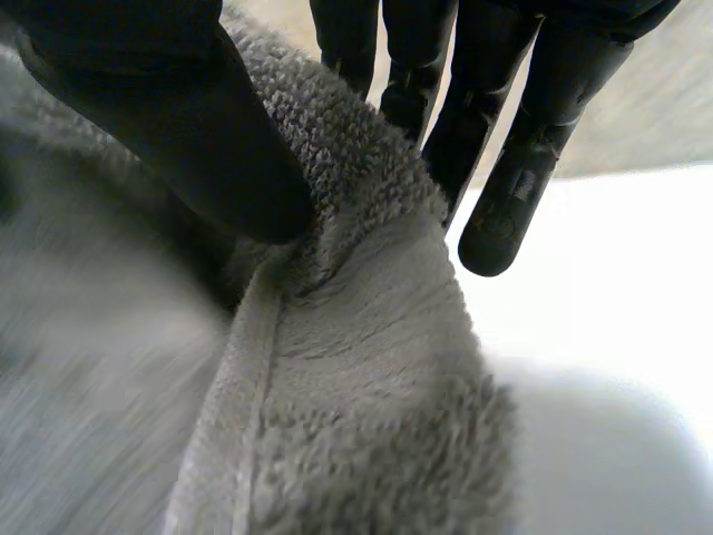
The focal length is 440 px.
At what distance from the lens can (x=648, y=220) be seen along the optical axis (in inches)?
16.49

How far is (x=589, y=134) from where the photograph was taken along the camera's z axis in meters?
0.554

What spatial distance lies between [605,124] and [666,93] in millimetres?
67

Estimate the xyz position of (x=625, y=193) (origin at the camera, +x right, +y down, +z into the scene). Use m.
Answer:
(0.306, -0.079, 0.487)

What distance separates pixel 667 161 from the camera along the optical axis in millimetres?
524

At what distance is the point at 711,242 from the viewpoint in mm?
358

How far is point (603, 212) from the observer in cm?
45.8

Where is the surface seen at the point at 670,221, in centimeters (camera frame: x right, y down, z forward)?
(29.9, -4.0, 40.9)

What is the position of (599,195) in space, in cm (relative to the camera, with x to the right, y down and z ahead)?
(28.3, -7.8, 49.9)

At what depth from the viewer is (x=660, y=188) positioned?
47.5 centimetres

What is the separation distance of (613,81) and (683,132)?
9.9 cm

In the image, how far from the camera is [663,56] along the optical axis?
49.3cm

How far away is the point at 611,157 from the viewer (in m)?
0.552

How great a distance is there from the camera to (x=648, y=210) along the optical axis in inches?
17.22
